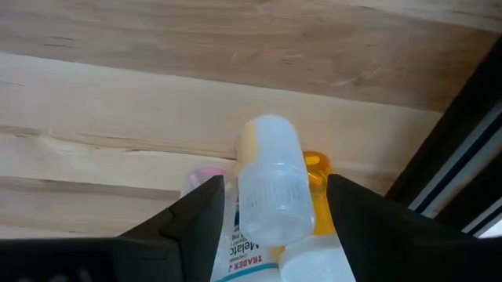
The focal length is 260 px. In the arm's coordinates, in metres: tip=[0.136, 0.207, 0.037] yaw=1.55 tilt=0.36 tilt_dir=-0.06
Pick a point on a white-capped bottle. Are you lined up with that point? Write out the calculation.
White-capped bottle: at (270, 188)
Where the gripper would land: (281, 183)
Gap right in the image ≈ -0.005 m
Gap up in the image ≈ 0.001 m
Image right, in the arm's axes = (cos(yaw), sin(yaw)) = (cos(1.55), sin(1.55)) = (0.021, 1.000)
Image up, in the arm's axes = (-sin(yaw), cos(yaw)) = (-1.000, 0.021)
Move = gap right × image right + gap up × image up = -0.005 × (0.021, 1.000) + 0.001 × (-1.000, 0.021) = (-0.001, -0.005) m
Target = tip + move = (0.136, 0.207) + (-0.001, -0.005) = (0.135, 0.202) m
Length of the move = √((-0.001)² + (-0.005)²) = 0.005 m
Lined up (within 0.02 m)? 0.005 < 0.02, so yes
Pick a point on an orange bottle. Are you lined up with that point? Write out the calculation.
Orange bottle: at (318, 166)
Where the gripper would land: (281, 183)
Gap right in the image ≈ 0.027 m
Gap up in the image ≈ -0.026 m (as if seen from straight overhead; perspective puts the point's pixel above the landing spot)
Image right, in the arm's axes = (cos(yaw), sin(yaw)) = (cos(1.55), sin(1.55)) = (0.021, 1.000)
Image up, in the arm's axes = (-sin(yaw), cos(yaw)) = (-1.000, 0.021)
Move = gap right × image right + gap up × image up = 0.027 × (0.021, 1.000) + (-0.026) × (-1.000, 0.021) = (0.027, 0.026) m
Target = tip + move = (0.136, 0.207) + (0.027, 0.026) = (0.163, 0.233) m
Length of the move = √(0.027² + 0.026²) = 0.037 m
Lined up (within 0.02 m)? 0.037 ≥ 0.02, so no
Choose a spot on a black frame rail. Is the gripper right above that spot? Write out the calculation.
Black frame rail: at (463, 149)
Where the gripper would land: (281, 183)
Gap right in the image ≈ 0.100 m
Gap up in the image ≈ -0.006 m (as if seen from straight overhead; perspective puts the point's pixel above the landing spot)
Image right, in the arm's axes = (cos(yaw), sin(yaw)) = (cos(1.55), sin(1.55)) = (0.021, 1.000)
Image up, in the arm's axes = (-sin(yaw), cos(yaw)) = (-1.000, 0.021)
Move = gap right × image right + gap up × image up = 0.100 × (0.021, 1.000) + (-0.006) × (-1.000, 0.021) = (0.008, 0.100) m
Target = tip + move = (0.136, 0.207) + (0.008, 0.100) = (0.144, 0.307) m
Length of the move = √(0.008² + 0.100²) = 0.100 m
Lined up (within 0.02 m)? 0.100 ≥ 0.02, so no
